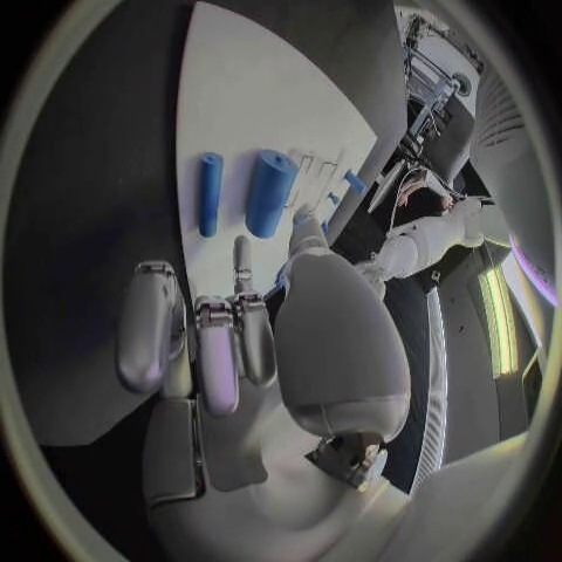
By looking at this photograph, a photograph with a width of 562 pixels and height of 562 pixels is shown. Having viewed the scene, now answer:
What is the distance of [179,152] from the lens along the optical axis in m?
0.07

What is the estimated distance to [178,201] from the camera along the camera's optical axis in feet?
0.30

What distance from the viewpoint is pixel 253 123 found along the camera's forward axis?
0.09 metres

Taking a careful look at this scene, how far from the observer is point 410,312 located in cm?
181.0

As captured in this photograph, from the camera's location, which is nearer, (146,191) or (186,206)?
(146,191)

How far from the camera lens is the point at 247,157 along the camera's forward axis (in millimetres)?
108

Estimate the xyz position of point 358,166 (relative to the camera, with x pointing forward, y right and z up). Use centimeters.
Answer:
(29.3, 18.3, 20.5)

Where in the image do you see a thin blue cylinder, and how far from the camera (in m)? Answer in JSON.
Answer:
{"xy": [208, 193], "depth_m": 0.085}

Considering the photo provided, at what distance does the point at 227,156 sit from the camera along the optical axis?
0.10 metres

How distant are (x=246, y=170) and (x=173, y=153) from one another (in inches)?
2.37

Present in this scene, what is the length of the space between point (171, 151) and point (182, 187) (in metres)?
0.02

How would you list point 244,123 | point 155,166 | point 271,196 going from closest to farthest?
point 155,166
point 244,123
point 271,196

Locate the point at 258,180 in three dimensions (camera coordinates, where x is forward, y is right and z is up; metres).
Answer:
(0.113, -0.015, 0.062)

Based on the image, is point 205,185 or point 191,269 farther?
point 191,269

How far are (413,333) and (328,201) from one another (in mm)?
2437

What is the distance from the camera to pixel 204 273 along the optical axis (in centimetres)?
16.3

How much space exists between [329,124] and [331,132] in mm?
15

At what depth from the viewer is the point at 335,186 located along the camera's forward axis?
0.27m
